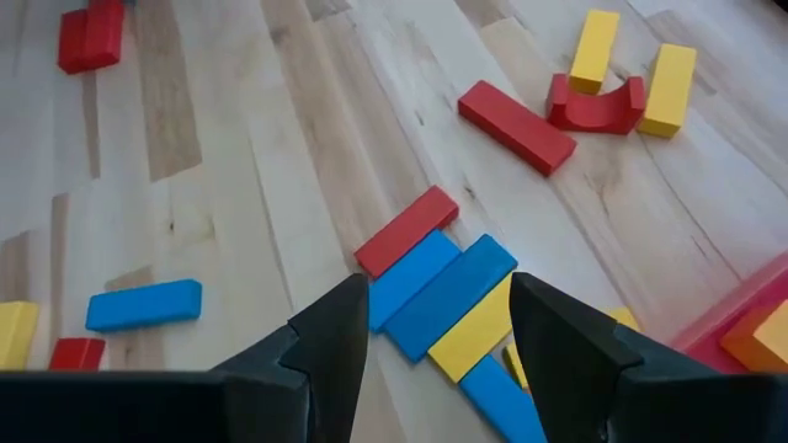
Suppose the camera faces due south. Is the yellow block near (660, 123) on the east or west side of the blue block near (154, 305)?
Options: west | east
west
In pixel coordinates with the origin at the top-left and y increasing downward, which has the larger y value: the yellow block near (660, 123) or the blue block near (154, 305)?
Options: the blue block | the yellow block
the blue block
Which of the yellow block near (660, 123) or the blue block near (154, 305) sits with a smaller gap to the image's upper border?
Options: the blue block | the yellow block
the yellow block
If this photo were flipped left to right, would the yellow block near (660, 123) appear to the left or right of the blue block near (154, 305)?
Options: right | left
left
